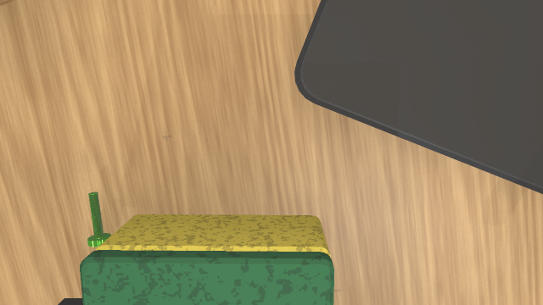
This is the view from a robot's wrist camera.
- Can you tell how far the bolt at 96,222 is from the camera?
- It's roughly 12.2 cm from the lens.
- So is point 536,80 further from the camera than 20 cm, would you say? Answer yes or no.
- No
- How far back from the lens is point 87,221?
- I'd say 12.7 cm.
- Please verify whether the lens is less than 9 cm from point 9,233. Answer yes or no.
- No
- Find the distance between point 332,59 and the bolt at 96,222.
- About 9.0 cm, straight-line.
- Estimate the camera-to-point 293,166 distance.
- I'd say 12.2 cm.
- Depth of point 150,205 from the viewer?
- I'd say 12.6 cm.
